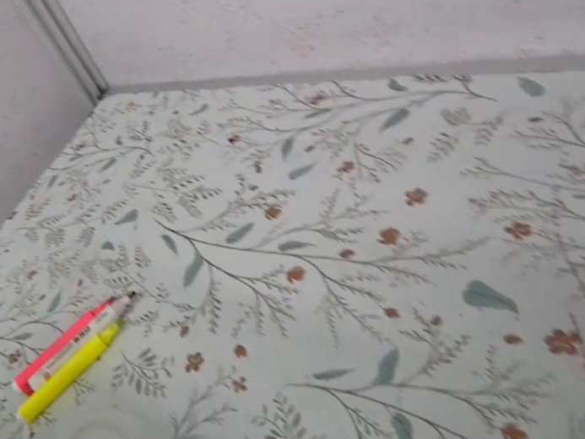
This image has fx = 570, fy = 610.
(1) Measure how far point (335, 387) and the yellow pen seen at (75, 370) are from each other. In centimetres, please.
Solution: about 22.3 centimetres
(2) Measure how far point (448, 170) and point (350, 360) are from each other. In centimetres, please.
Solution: about 17.1 centimetres
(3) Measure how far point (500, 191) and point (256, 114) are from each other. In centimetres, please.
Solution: about 26.4 centimetres
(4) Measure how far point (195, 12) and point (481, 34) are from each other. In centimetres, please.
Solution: about 31.0 centimetres
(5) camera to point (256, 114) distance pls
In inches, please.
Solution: about 25.5 inches
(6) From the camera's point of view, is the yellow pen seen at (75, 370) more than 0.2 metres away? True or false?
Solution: true
